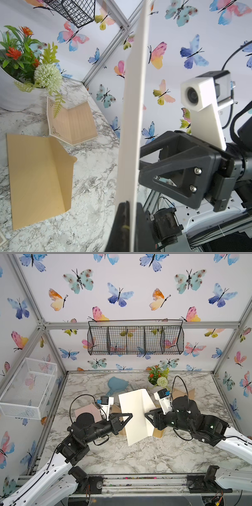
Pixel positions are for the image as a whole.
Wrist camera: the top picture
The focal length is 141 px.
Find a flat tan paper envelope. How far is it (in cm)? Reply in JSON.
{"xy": [37, 174], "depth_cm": 37.0}
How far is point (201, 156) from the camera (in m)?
0.132
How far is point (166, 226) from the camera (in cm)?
42.6
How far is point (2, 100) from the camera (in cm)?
37.9
